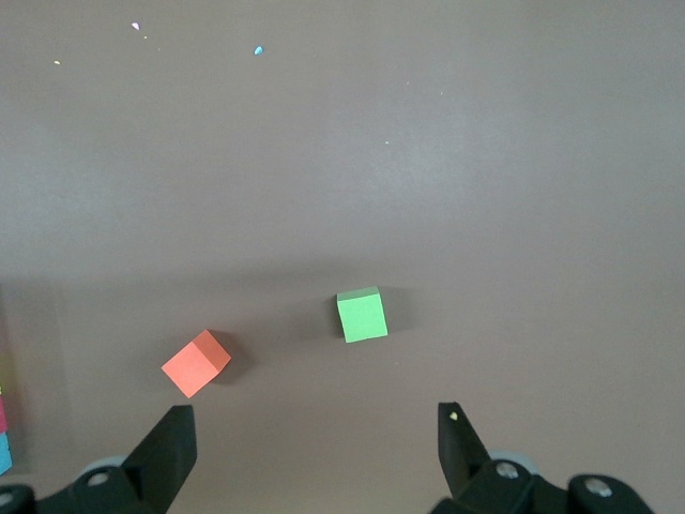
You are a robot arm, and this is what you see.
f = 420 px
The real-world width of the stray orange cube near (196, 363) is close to 6 centimeters.
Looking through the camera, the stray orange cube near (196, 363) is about 58 centimeters away.
